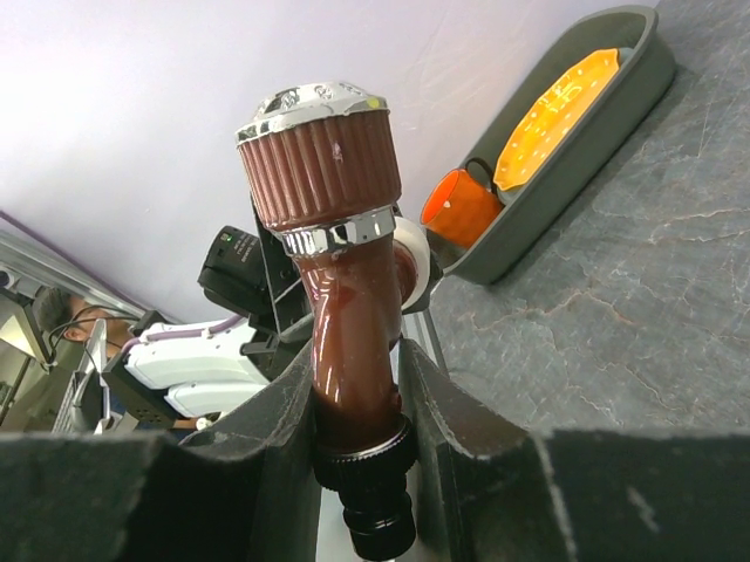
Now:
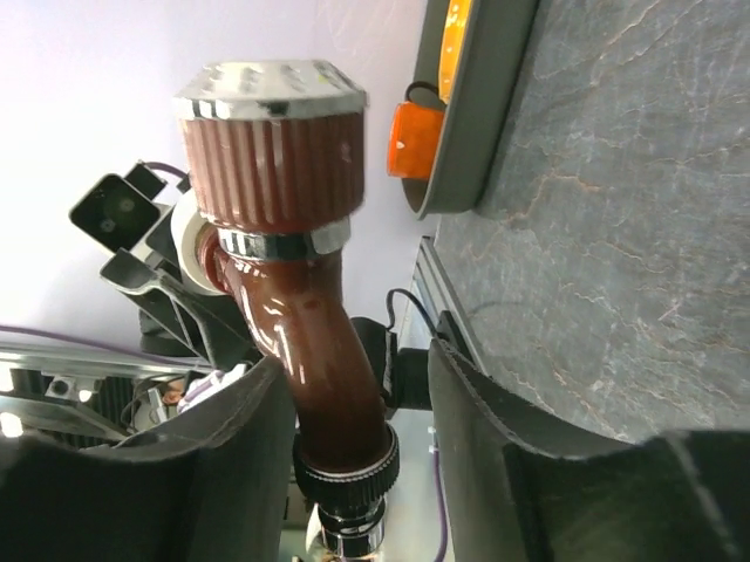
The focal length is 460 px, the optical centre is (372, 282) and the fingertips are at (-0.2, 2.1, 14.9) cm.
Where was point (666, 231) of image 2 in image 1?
[686, 380]
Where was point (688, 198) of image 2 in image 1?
[714, 364]
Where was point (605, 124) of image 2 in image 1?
[653, 277]
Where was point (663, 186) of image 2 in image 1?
[694, 346]
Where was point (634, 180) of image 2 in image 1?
[668, 331]
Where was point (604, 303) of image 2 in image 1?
[608, 414]
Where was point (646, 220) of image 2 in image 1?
[670, 365]
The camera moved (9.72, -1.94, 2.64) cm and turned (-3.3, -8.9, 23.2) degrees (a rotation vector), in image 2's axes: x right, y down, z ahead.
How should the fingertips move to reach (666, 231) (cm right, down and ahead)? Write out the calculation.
Match in image 1: (686, 380)
Lens distortion: small
With the camera's turn undone = (686, 380) rotated by (3.3, 8.9, -23.2) degrees = (812, 201)
Disparity in x = 812 - 666 = 146 px
Pixels from centre = 812 - 372 = 440 px
Depth = (focal length * move right - pixels from centre * move ahead) / disparity = (460 * 9.72 - 440 * 2.64) / 146 = (4471.2 - 1161.6) / 146 = 3309.6 / 146 = 22.7 cm
Right of the camera ~ 14.7 cm
Down from the camera ~ -2.5 cm
Offset = (right, down, depth) - fingertips = (14.7, -2.5, 22.7) - (-0.2, 2.1, 14.9) = (14.9, -4.6, 7.8) cm
Would closing now pinch that exact spot? no
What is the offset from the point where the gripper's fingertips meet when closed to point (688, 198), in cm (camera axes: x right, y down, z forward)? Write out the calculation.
Match in image 1: (714, 364)
Lens distortion: small
With the camera's turn undone = (714, 364) rotated by (3.3, 8.9, -23.2) degrees = (839, 170)
Disparity in x = 839 - 688 = 151 px
Pixels from centre = 839 - 372 = 467 px
Depth = (focal length * move right - pixels from centre * move ahead) / disparity = (460 * 9.72 - 467 * 2.64) / 151 = (4471.2 - 1232.88) / 151 = 3238.32 / 151 = 21.4 cm
Right of the camera ~ 14.9 cm
Down from the camera ~ -4.0 cm
Offset = (right, down, depth) - fingertips = (14.9, -4.0, 21.4) - (-0.2, 2.1, 14.9) = (15.1, -6.1, 6.5) cm
Would closing now pinch that exact spot? no
